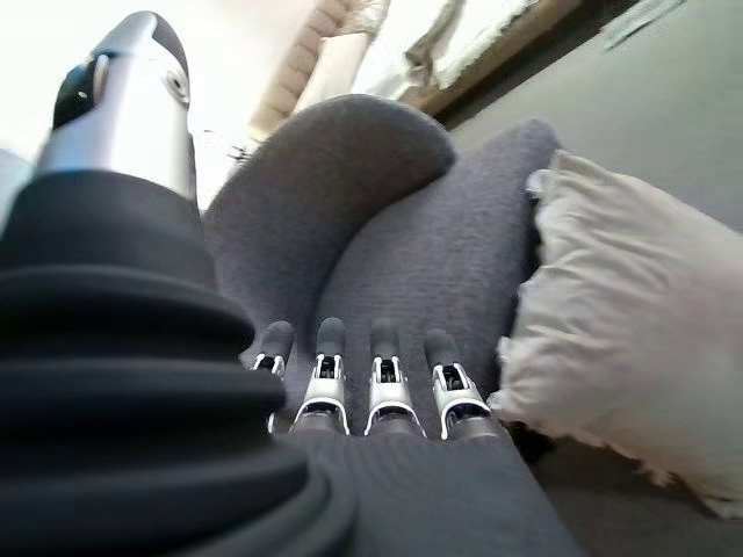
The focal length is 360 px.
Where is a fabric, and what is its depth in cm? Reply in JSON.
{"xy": [622, 356], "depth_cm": 40.3}
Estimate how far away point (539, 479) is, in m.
0.66
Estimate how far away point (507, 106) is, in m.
1.41
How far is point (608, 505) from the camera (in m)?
0.57
